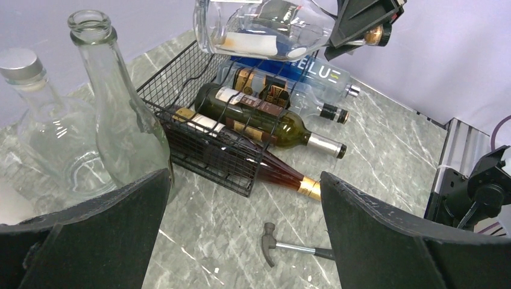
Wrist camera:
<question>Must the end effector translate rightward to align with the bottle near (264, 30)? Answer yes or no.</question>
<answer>Yes.</answer>
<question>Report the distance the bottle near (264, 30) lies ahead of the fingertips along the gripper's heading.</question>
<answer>0.273 meters.</answer>
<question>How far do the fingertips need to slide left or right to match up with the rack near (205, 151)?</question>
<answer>0.078 meters left.</answer>
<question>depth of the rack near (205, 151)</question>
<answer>0.430 meters.</answer>
